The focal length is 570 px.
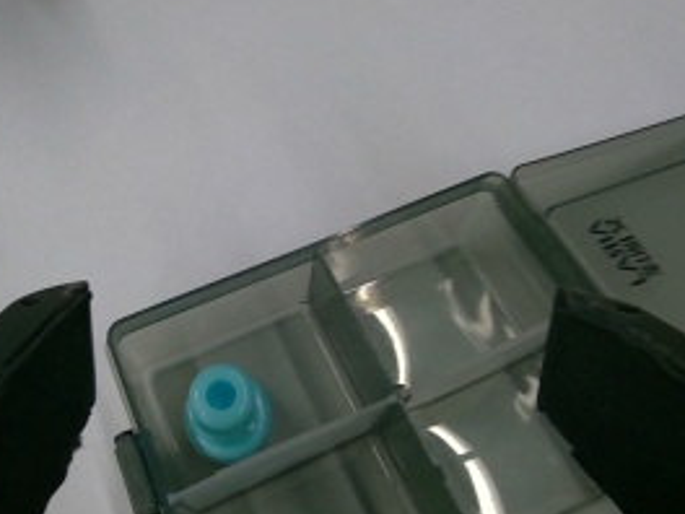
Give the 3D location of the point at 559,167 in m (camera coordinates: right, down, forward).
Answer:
(0.074, -0.031, 0.209)

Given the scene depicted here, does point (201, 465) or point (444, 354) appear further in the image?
point (444, 354)

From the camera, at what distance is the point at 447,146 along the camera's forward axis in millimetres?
243

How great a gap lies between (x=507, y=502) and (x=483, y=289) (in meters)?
0.071

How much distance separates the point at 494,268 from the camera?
21.6cm

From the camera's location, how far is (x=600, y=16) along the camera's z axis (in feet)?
0.949

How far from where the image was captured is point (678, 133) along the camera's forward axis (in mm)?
240

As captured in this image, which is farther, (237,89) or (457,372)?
(237,89)

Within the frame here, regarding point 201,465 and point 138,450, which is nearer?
point 138,450

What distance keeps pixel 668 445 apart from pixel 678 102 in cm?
23.1

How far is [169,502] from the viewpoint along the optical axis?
13.0 cm

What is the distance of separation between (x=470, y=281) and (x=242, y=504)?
11.1 centimetres

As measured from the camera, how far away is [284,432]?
180 millimetres

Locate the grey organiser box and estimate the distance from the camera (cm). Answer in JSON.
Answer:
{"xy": [437, 388], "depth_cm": 19.1}

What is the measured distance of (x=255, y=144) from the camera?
235 mm

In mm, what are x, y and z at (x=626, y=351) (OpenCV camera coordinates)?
(38, 13, 83)

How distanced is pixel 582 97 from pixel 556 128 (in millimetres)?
23

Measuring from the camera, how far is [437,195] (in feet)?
0.596
